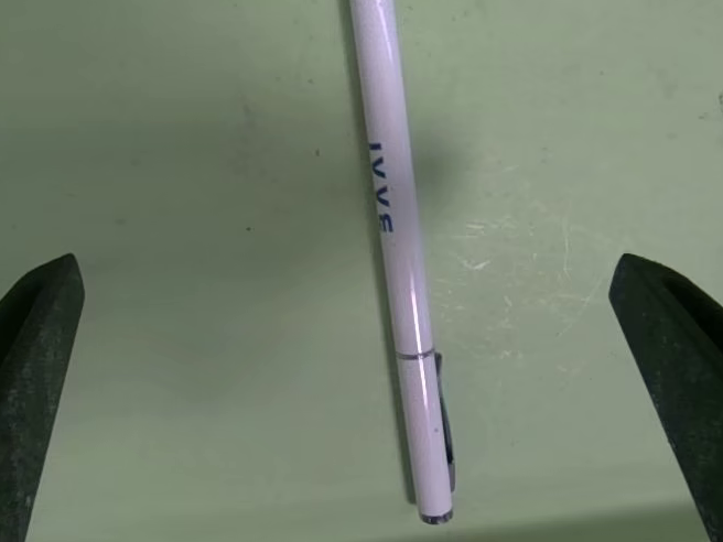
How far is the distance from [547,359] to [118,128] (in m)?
0.118

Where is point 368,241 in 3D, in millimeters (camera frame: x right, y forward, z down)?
(1, 170, -7)

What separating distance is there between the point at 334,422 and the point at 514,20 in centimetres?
10.3

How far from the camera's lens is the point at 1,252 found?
0.507 ft

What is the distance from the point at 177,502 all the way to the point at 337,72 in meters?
0.114

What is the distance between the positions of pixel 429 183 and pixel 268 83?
0.142 feet

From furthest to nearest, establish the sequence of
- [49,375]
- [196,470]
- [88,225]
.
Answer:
1. [196,470]
2. [88,225]
3. [49,375]

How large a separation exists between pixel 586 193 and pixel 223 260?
8.7 cm

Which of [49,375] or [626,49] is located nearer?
[49,375]

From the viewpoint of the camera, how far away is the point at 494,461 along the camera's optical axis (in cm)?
19.0

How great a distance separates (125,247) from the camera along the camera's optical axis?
159mm

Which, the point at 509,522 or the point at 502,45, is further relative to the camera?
the point at 509,522

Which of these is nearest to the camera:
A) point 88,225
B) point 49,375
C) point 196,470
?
point 49,375

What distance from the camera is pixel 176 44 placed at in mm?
151

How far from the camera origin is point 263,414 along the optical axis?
17.6 cm

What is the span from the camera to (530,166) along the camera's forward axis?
0.171 m

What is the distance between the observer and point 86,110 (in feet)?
0.494

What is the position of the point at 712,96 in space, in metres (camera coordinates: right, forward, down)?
(0.080, 0.175, -0.040)

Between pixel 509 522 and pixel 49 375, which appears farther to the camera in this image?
pixel 509 522

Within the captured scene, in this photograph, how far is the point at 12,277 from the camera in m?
0.156

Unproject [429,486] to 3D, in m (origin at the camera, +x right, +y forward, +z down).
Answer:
(0.017, 0.181, 0.054)

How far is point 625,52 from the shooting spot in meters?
0.168

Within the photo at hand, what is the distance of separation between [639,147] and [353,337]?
8.1 cm
